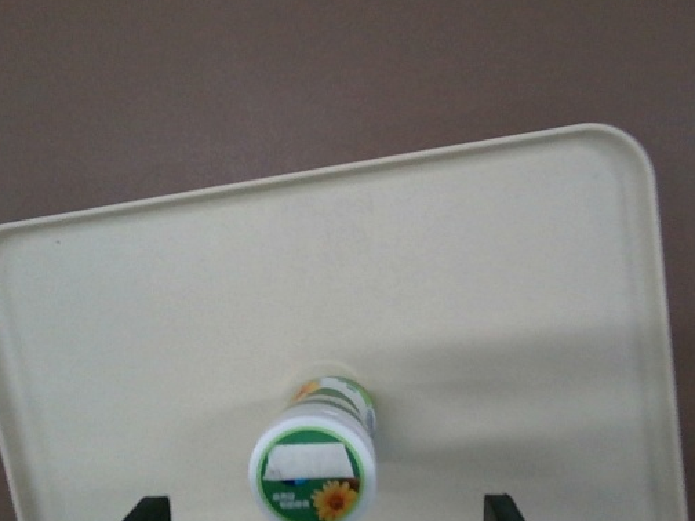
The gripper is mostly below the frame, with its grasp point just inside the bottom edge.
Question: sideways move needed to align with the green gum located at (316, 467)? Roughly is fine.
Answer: left by 0.01 metres

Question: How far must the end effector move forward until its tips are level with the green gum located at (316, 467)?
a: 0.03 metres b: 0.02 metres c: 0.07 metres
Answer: c

